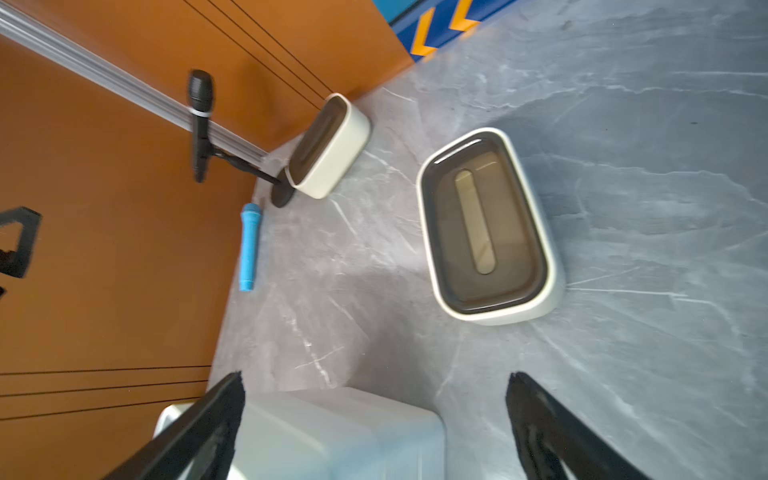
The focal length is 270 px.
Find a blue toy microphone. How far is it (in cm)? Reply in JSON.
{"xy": [250, 245], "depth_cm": 73.6}
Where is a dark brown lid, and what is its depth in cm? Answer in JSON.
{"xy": [486, 224], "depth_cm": 29.3}
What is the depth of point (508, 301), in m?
0.251
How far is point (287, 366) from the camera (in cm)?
53.5
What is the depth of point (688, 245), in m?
0.235
